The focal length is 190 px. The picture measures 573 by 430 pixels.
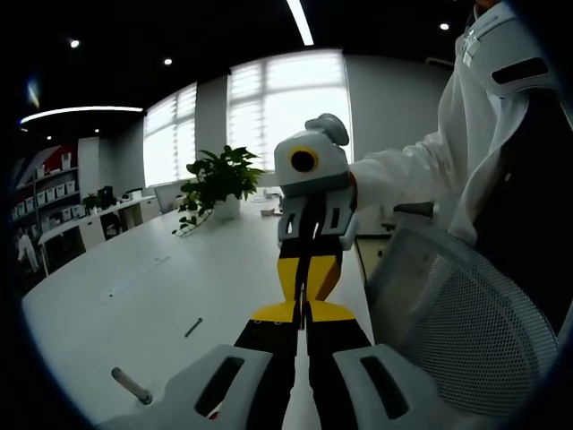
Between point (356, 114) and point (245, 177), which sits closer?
point (245, 177)

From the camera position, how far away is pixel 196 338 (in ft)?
0.75

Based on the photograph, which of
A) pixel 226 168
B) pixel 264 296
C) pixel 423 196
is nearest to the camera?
pixel 423 196

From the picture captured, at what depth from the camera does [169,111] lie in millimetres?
2528

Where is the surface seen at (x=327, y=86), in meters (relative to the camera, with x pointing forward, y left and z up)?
(2.052, -0.379, 1.760)

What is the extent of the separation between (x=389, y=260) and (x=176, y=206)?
1.72 m

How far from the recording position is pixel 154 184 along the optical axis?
2991mm

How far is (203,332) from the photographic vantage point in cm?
24.3

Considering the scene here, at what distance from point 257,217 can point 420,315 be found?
32.00 inches

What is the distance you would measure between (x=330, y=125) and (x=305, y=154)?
0.05 m

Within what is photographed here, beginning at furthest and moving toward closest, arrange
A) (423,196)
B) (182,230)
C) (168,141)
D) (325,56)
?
(168,141) > (325,56) > (182,230) > (423,196)

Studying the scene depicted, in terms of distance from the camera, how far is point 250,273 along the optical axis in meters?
0.43

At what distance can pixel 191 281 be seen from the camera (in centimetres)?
38.4

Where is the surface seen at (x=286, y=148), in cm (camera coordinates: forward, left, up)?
(17.5, 1.2, 6.8)

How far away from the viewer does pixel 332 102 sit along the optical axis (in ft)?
6.94

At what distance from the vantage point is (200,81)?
2.22 meters

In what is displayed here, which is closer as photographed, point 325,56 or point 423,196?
point 423,196

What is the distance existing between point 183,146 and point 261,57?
1.96 metres

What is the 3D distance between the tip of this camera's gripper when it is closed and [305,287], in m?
0.03

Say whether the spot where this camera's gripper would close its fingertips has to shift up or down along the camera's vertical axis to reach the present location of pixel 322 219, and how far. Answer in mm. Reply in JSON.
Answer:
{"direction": "up", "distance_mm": 58}

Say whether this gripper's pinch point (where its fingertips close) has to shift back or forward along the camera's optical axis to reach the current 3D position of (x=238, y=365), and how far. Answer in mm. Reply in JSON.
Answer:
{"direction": "back", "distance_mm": 64}

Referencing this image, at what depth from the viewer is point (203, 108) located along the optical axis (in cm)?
235.5

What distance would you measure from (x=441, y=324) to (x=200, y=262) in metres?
0.57

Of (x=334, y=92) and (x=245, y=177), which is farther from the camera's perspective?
(x=334, y=92)

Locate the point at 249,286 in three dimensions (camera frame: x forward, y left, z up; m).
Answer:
(0.382, 0.107, -0.145)

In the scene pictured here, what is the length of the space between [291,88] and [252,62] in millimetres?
856

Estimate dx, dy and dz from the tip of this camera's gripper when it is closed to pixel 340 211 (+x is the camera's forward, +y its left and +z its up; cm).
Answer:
(6.3, -3.7, 6.5)
